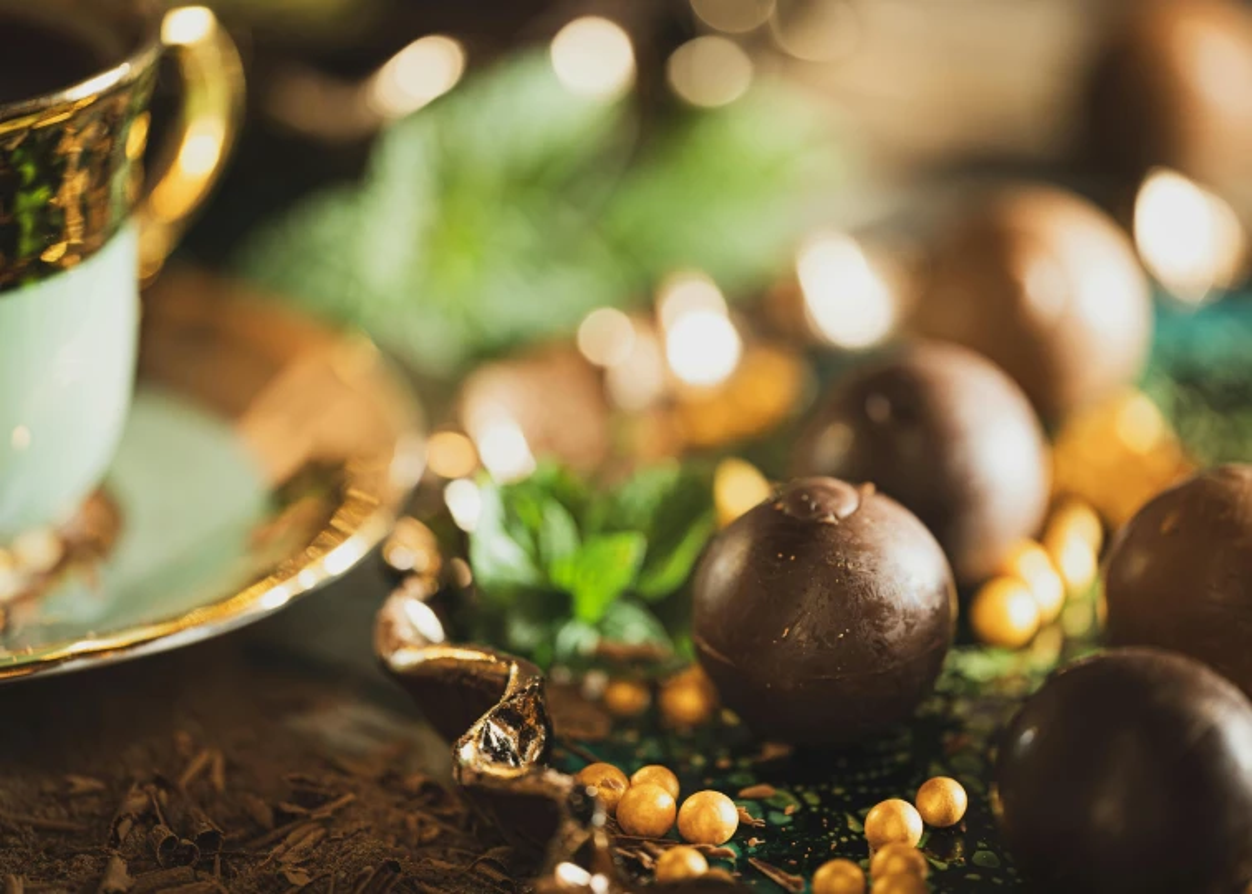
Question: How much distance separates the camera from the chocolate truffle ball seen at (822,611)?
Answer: 9.4 in

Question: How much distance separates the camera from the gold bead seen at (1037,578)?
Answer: 10.8 in

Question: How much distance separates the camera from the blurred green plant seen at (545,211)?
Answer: 14.1 in

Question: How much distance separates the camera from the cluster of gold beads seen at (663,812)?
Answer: 9.3 in

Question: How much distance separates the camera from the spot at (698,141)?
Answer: 14.6 in

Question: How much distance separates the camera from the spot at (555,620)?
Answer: 10.3 in

